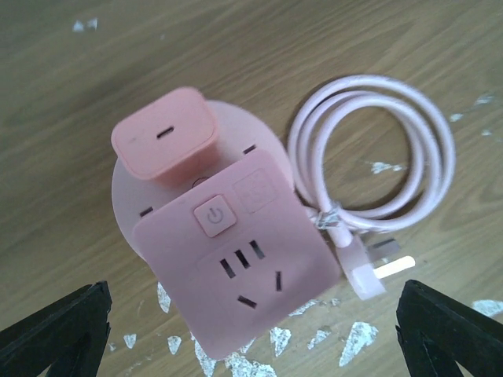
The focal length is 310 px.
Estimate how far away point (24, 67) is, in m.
0.191
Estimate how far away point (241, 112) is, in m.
0.173
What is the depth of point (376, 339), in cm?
20.6
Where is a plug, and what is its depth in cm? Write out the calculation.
Location: (165, 143)
Edges: (125, 166), (213, 115)
Apparent size = sqrt((213 - 125)^2 + (166 - 115)^2) = 102 px
Actual size: about 4.2 cm
Depth = focal length * actual size / apparent size = 310 * 4.2 / 102 = 12.8 cm
